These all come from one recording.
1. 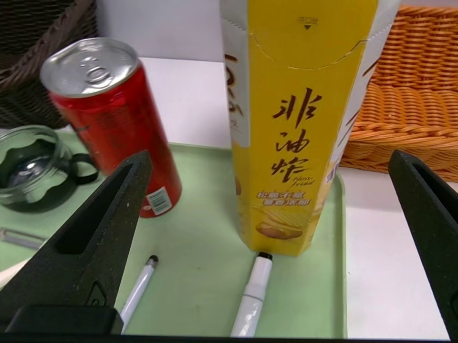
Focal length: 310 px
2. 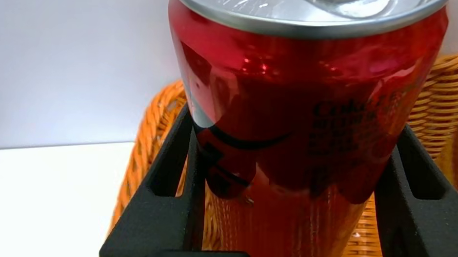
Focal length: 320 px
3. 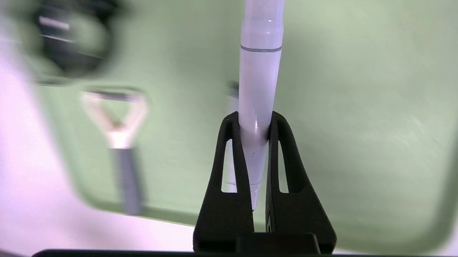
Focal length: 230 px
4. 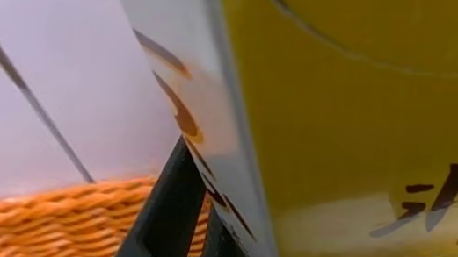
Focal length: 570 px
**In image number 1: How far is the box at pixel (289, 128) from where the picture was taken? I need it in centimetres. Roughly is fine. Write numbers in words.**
Fourteen centimetres.

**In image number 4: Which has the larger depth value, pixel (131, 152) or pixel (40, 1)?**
Pixel (131, 152).

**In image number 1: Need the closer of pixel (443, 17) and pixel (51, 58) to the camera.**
Pixel (51, 58).

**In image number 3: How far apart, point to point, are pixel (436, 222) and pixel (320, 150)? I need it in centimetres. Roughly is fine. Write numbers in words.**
Eleven centimetres.

